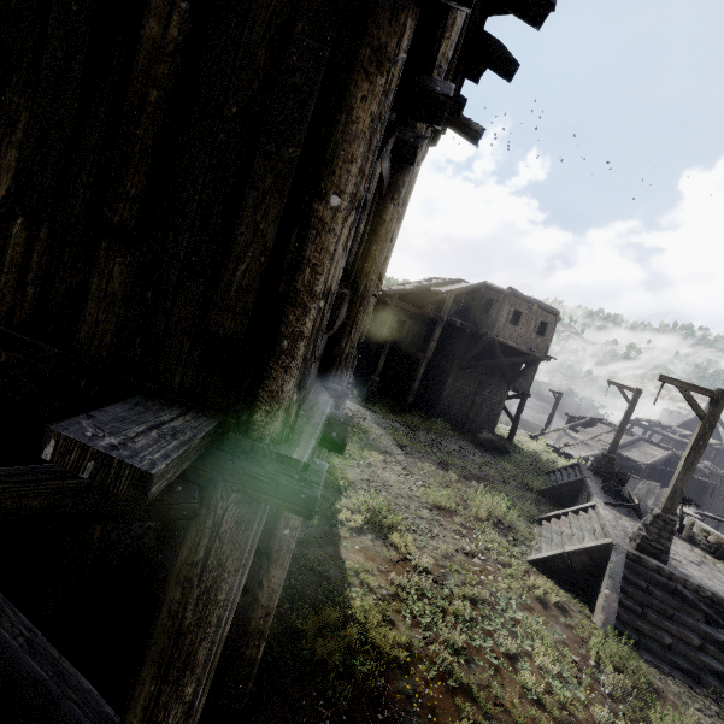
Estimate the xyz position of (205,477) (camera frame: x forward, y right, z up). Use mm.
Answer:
(2146, -866, -638)

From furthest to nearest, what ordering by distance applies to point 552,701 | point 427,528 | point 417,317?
1. point 417,317
2. point 427,528
3. point 552,701

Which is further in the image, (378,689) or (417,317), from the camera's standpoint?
(417,317)

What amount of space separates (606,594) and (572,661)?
275 centimetres

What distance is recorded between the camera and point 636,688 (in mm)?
7538

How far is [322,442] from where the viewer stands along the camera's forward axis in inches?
123

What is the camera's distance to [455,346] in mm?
25677

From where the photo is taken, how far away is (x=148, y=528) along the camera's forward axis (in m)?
6.12

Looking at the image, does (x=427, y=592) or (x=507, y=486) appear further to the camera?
(x=507, y=486)

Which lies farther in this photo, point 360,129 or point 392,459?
point 392,459

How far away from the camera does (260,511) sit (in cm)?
224

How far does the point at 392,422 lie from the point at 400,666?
581 inches

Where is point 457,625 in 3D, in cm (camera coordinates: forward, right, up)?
(740, 180, -499)

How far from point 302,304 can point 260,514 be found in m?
1.23

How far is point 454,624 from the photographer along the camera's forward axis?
741 cm

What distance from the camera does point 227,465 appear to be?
210 cm

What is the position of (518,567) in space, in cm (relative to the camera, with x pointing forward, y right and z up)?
(1029, 414, -543)

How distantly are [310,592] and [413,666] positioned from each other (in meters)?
1.99

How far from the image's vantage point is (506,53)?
559 centimetres

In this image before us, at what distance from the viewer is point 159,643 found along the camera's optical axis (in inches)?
85.1

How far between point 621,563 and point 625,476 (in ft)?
34.7

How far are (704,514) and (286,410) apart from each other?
20223 millimetres

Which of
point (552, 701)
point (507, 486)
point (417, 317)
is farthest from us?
point (417, 317)
